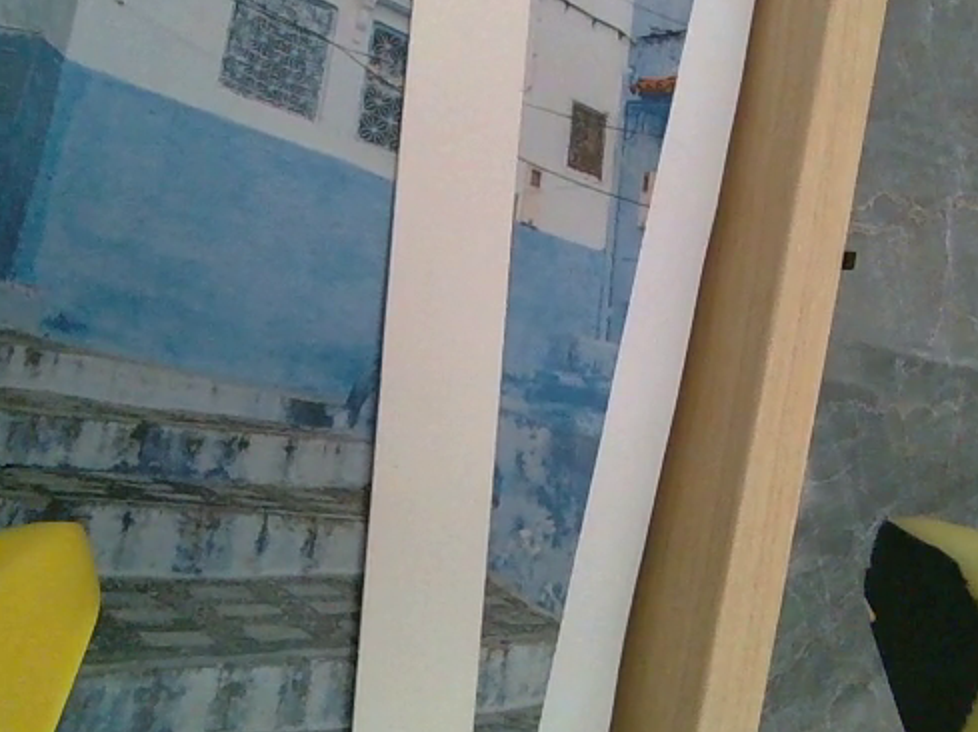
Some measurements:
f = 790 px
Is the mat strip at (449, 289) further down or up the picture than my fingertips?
up
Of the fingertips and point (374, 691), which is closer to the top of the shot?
the fingertips
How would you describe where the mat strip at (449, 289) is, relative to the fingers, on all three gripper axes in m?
0.006 metres to the left, 0.006 metres up, 0.060 metres forward
